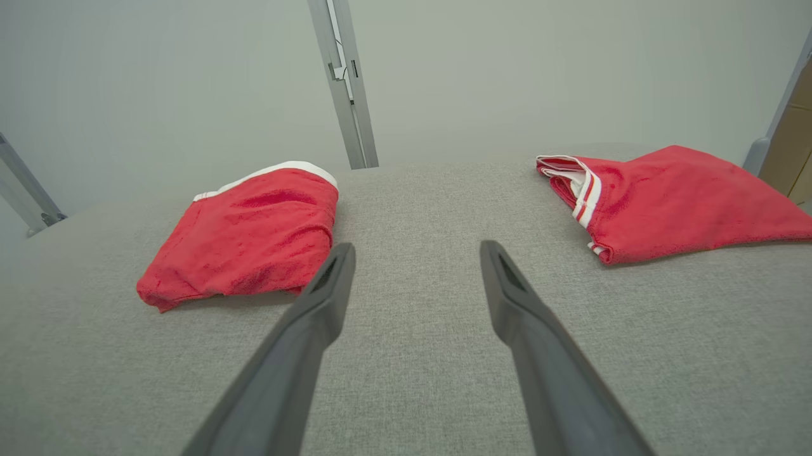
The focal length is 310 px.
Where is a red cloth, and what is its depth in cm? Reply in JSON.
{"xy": [246, 246], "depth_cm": 26.5}
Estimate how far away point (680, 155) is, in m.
0.324
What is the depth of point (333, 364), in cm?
21.1
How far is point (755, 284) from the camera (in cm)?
21.8
